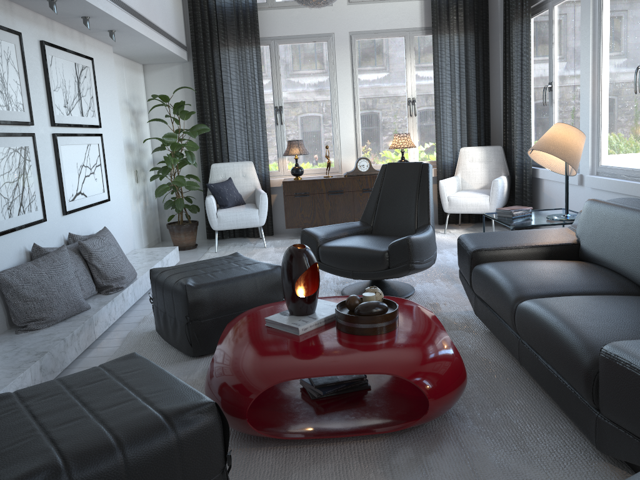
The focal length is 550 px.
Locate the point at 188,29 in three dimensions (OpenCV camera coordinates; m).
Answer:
(-1.37, -1.96, 5.77)

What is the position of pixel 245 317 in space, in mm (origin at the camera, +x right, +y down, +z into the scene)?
(-321, 427, 2377)

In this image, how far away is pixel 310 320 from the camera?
2.14 metres

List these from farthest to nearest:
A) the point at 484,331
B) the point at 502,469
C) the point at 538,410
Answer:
the point at 484,331, the point at 538,410, the point at 502,469

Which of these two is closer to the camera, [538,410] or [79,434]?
[79,434]

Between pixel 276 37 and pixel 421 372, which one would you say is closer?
pixel 421 372

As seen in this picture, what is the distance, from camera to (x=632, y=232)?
2.45 meters

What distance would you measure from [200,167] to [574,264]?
4.23 m

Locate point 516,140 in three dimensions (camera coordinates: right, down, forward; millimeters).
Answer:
(1872, -738, 5274)

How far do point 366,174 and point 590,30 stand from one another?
2.33 m

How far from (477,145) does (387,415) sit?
434cm

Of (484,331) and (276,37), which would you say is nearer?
(484,331)

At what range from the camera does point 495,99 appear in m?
5.91

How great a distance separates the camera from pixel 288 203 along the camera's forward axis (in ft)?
18.2

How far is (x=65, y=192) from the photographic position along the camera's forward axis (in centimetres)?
358

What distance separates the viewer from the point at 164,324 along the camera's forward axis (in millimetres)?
2917

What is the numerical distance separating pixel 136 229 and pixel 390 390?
374 centimetres

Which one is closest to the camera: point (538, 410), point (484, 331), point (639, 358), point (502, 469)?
point (639, 358)

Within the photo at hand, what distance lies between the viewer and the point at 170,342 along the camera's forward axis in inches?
114

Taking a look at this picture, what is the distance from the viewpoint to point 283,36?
5791mm

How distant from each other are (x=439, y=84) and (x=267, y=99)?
5.94ft

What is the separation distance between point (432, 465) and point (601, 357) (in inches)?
23.5

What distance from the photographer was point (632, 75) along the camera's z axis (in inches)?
145
